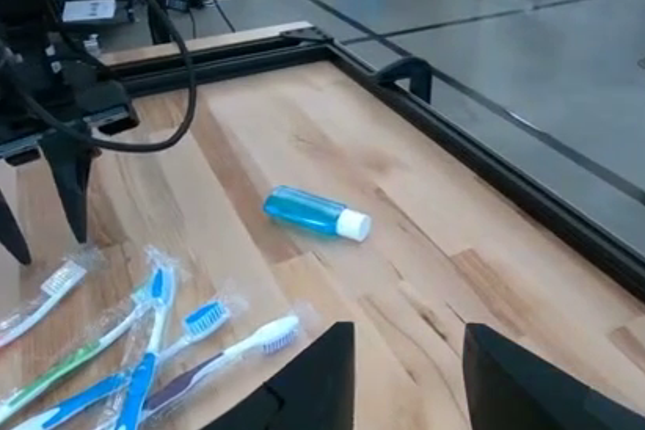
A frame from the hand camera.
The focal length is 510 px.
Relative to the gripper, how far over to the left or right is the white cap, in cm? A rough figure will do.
Something like 2 centimetres left.

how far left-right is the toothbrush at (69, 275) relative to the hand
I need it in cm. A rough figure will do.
23 centimetres left or so.

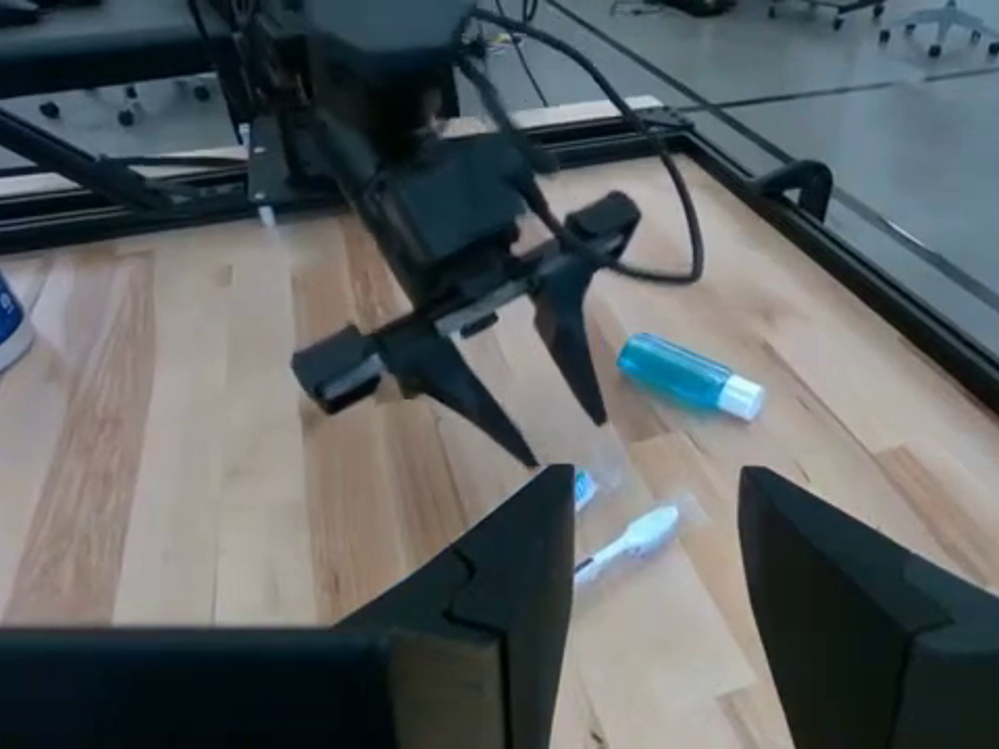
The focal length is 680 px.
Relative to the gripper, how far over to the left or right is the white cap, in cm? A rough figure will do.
Something like 8 centimetres right.

